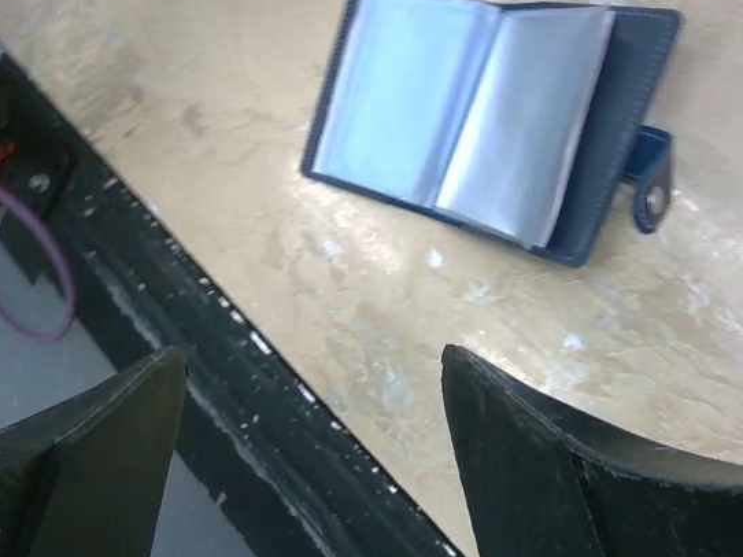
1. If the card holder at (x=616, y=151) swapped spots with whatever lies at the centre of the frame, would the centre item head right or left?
right
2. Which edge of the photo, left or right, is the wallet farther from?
left
